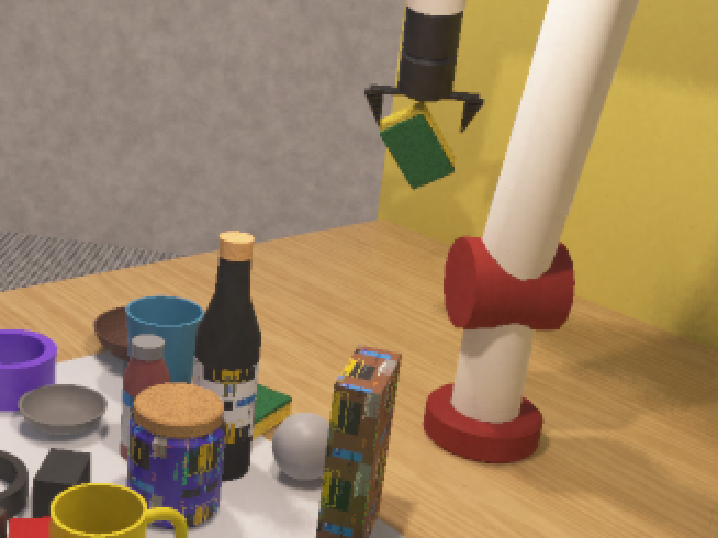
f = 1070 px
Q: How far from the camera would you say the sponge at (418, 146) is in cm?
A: Approx. 135.9 cm.
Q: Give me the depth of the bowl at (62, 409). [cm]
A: Approx. 107.3 cm.
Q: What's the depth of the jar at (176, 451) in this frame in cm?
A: Approx. 87.8 cm.
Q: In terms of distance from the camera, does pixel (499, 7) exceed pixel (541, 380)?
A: Yes.
